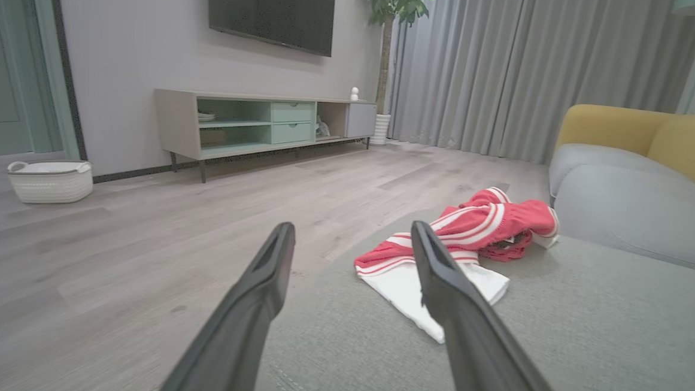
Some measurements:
Seen from the camera, of the spot at pixel (267, 78) and the white woven basket seen at (50, 182) the further one is the spot at pixel (267, 78).
Seen from the camera, of the spot at pixel (305, 61) and the spot at pixel (105, 315) the further one is the spot at pixel (305, 61).
Seen from the camera, of the spot at pixel (78, 135) and the spot at pixel (666, 129) the further one is the spot at pixel (666, 129).
Seen from the camera, of the spot at pixel (494, 209) and the spot at pixel (274, 175) the further one is the spot at pixel (274, 175).
The direct distance between the white woven basket seen at (50, 182) and the spot at pixel (494, 209) works out to 180 centimeters.
